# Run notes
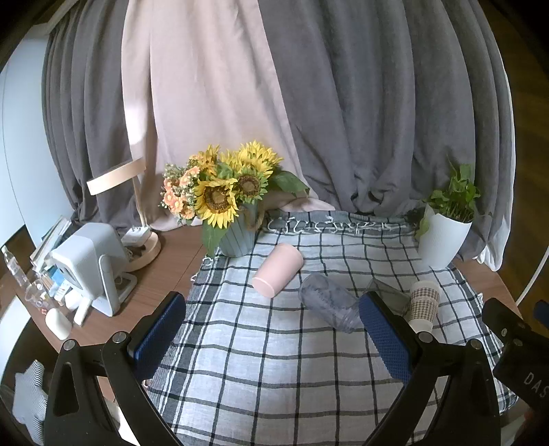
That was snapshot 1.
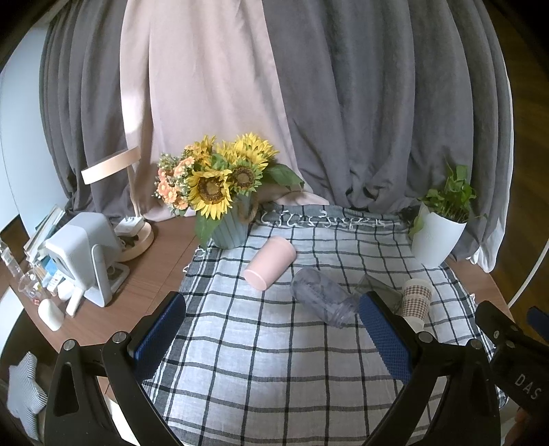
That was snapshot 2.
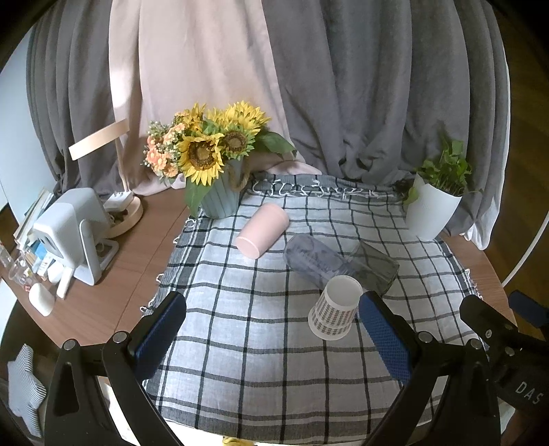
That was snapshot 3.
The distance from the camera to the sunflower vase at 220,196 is 46.4 centimeters.
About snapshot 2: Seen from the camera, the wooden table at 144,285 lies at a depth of 43.3 centimeters.
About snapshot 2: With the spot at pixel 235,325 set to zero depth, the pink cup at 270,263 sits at 5.8 centimeters.
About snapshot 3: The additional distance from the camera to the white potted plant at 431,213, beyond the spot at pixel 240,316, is 7.6 centimeters.
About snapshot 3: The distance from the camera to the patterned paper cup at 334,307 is 24.7 centimeters.
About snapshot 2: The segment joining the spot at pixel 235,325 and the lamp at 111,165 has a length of 44.2 centimeters.
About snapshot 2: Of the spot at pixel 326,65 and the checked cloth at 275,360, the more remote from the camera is the spot at pixel 326,65.
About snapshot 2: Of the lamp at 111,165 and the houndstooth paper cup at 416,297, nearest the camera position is the houndstooth paper cup.
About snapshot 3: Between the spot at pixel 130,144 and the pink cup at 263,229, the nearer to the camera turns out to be the pink cup at 263,229.
